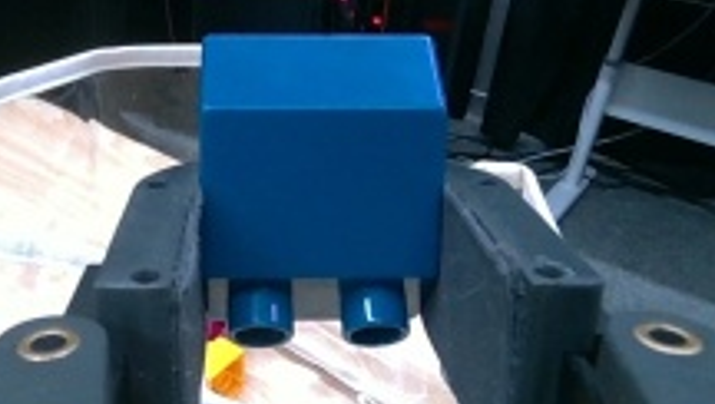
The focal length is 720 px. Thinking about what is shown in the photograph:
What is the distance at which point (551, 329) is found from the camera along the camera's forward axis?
0.252ft

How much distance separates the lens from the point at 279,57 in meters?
0.10

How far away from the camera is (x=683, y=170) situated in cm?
216.1

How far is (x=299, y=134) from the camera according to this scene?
0.308 ft

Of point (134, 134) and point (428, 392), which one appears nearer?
point (134, 134)

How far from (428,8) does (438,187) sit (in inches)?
78.53

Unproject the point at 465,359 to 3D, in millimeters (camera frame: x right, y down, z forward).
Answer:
(13, 19, 90)

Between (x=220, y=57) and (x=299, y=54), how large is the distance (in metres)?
0.01

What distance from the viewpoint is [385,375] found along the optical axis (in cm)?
46.0

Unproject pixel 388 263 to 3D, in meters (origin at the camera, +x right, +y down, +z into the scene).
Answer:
(0.004, 0.008, 0.099)

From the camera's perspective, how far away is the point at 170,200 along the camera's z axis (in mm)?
91

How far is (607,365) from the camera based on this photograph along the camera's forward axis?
0.07 meters

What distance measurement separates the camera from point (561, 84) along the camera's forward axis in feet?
6.94

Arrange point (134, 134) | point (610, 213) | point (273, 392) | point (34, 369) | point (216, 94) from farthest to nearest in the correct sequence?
point (610, 213)
point (273, 392)
point (134, 134)
point (216, 94)
point (34, 369)

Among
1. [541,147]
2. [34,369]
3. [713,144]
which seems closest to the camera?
[34,369]

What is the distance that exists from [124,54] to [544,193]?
1825 mm

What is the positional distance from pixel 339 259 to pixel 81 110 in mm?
266

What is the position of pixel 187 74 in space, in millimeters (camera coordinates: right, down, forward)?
(-85, -63, 346)

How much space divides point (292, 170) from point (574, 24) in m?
2.06

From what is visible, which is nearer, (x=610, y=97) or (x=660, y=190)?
(x=610, y=97)

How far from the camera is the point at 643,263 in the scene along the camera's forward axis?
1864 millimetres

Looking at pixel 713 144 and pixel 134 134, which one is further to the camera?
pixel 713 144

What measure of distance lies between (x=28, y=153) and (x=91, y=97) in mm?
40
